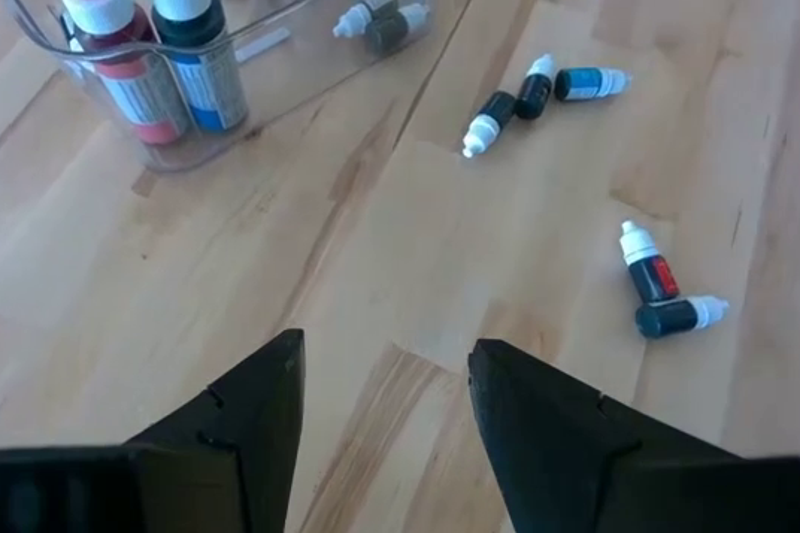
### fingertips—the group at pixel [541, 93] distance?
Roughly 25.8 centimeters

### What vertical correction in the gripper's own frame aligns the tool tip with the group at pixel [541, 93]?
Up: 5.6 centimeters

